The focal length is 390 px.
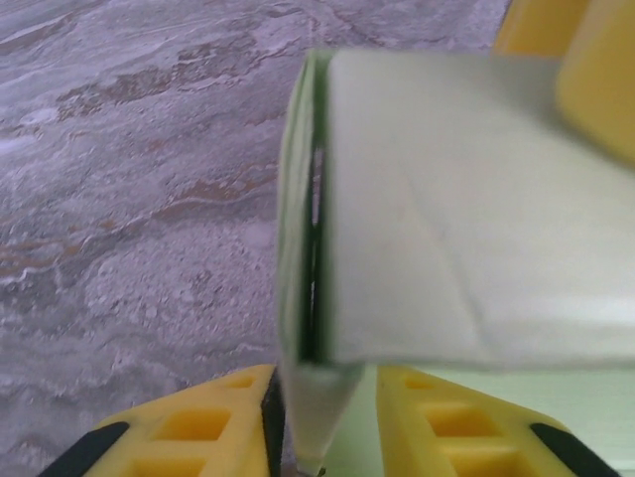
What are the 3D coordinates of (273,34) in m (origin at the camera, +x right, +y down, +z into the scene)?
(-0.032, -0.132, 0.249)

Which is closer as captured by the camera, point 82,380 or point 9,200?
point 82,380

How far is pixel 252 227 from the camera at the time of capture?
0.158 metres

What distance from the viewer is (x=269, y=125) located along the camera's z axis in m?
0.195

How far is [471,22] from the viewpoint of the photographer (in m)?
0.268

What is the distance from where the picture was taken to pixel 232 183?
0.562 feet

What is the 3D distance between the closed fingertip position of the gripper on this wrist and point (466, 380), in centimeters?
5.5

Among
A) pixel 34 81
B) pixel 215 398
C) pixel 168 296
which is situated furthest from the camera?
pixel 34 81

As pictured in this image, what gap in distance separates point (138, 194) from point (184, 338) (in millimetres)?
72

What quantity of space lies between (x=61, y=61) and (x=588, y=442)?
0.304 m

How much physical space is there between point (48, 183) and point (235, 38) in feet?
0.472

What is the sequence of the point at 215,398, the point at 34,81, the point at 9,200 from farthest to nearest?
the point at 34,81 → the point at 9,200 → the point at 215,398

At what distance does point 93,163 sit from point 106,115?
0.035 m

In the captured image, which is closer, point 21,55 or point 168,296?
point 168,296

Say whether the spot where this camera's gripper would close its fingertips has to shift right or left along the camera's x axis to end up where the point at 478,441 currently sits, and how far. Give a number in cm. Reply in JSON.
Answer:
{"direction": "right", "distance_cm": 2.2}

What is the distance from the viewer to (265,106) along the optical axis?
0.670ft

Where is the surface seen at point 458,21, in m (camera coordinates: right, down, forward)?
(0.095, -0.151, 0.268)

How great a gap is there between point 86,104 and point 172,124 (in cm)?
5.0

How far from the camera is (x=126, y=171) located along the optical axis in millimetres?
174

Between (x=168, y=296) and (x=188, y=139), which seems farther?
(x=188, y=139)

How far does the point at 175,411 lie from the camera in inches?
2.67

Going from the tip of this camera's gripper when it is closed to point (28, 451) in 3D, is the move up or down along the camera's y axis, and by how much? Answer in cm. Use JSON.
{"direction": "down", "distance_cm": 2.5}

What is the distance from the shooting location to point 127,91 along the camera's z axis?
209mm

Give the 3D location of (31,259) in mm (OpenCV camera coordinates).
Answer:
(-110, 8, 145)

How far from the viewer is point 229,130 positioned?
19.2 cm

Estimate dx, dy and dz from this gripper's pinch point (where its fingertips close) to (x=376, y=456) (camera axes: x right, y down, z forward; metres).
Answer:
(0.014, 0.027, 0.018)

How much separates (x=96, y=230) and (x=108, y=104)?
0.084 meters
